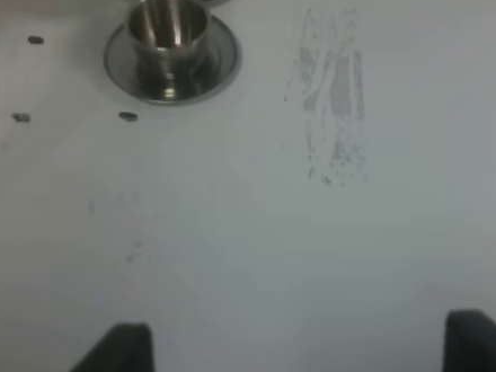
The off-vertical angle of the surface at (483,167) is 90 deg.
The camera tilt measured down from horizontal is 55 deg.
